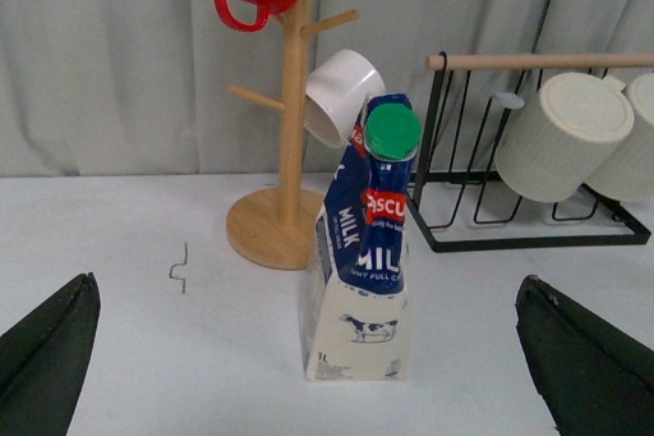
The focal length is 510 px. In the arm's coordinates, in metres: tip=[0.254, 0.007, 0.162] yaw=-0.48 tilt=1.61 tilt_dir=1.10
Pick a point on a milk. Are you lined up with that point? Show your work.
Milk: pixel (365, 255)
Going straight down, the gripper lands: below the picture
Gap right in the picture: about 0.058 m
Gap up in the picture: about 0.159 m
Picture right, in the arm's axes = (cos(yaw), sin(yaw)) = (cos(-0.48), sin(-0.48)) = (0.887, -0.462)
Picture up, in the arm's axes = (-sin(yaw), cos(yaw)) = (0.462, 0.887)
Move = gap right * picture right + gap up * picture up = 0.058 * (0.887, -0.462) + 0.159 * (0.462, 0.887) = (0.125, 0.114) m
Target = tip + move = (0.254, 0.007) + (0.125, 0.114) = (0.379, 0.121) m
Distance to move = sqrt(0.125^2 + 0.114^2) = 0.169 m
Lined up (within 0.02 m)? 0.169 >= 0.02, so no
